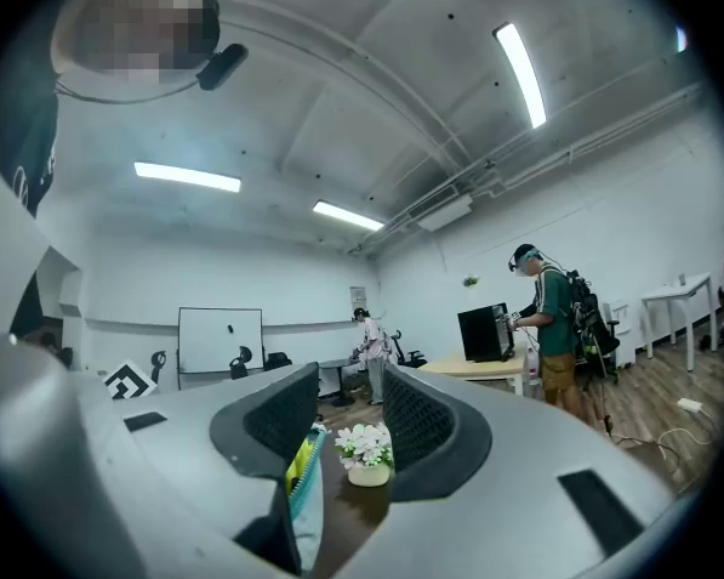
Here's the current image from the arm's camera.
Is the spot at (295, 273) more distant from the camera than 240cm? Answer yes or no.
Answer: Yes.
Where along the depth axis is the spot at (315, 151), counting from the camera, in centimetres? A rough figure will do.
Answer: Around 203cm.
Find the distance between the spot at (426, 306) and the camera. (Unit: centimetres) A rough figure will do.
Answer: Around 371cm.
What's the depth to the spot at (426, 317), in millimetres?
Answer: Around 3699mm.
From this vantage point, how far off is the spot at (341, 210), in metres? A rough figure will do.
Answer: Around 2.41m.
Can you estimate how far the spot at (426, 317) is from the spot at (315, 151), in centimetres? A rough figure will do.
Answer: Around 353cm.
